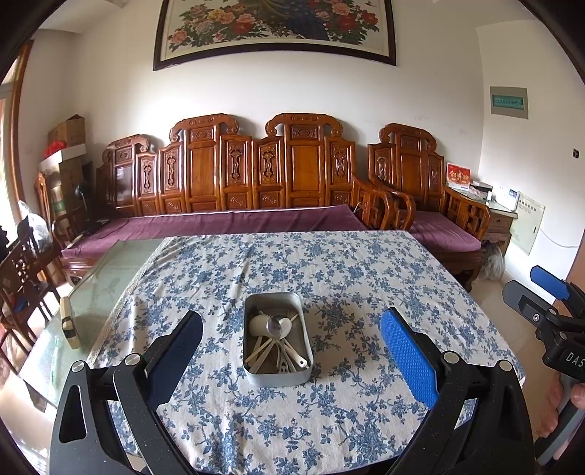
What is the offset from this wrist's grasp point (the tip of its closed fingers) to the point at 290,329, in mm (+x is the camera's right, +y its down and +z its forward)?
(-4, 136, 326)

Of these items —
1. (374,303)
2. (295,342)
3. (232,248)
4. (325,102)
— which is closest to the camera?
(295,342)

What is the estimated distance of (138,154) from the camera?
1307 millimetres

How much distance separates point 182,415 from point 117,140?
1.924m

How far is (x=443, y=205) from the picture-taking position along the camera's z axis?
4.849 ft

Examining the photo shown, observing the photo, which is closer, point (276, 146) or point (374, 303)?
point (374, 303)

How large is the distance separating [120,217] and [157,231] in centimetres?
62.3

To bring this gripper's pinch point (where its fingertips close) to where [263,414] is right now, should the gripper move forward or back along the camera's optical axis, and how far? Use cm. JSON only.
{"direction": "forward", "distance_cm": 17.1}

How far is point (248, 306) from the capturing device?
0.492 m

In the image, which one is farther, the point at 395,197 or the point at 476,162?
the point at 476,162

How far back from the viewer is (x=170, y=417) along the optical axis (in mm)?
267

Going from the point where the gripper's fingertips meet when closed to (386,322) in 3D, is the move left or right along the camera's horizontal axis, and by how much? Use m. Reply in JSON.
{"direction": "right", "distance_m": 0.050}

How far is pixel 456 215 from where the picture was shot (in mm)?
1350

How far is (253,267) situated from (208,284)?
15.2cm

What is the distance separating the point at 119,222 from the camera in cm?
131.6

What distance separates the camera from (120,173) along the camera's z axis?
4.370 feet

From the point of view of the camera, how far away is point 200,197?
1.441 m

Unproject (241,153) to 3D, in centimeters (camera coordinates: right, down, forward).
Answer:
(-33.8, -63.7, 137.9)

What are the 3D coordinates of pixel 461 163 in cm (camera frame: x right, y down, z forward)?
(150.3, -75.9, 146.4)

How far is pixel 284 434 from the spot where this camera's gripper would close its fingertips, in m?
0.298

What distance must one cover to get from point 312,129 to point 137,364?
1551 mm

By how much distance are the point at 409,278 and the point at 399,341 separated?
0.628 meters

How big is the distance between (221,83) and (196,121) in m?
0.326

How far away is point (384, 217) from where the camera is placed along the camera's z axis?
3.303 ft

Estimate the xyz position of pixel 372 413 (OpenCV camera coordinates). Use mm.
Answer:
(138, 285, 293)

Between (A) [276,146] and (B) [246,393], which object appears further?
(A) [276,146]

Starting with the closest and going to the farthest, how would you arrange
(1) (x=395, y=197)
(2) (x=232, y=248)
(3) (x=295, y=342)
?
(3) (x=295, y=342) < (2) (x=232, y=248) < (1) (x=395, y=197)
